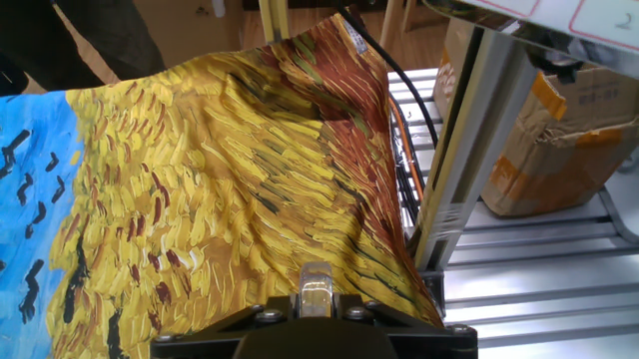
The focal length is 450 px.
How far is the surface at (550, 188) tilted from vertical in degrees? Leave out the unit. 2
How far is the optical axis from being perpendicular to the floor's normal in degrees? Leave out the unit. 57
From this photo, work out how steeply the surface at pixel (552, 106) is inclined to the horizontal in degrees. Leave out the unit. 89
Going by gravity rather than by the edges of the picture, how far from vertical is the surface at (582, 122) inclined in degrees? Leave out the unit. 38
